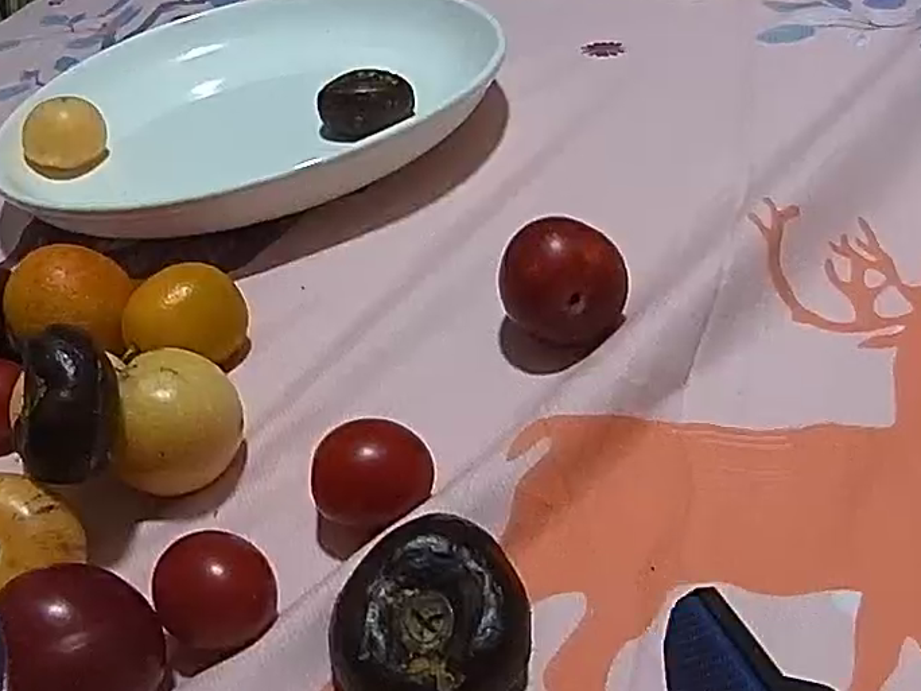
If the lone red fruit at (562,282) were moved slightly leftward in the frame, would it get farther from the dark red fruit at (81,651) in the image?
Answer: no
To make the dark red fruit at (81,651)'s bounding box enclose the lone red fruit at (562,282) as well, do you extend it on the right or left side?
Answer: right
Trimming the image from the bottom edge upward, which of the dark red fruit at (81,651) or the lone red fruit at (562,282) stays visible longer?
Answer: the lone red fruit
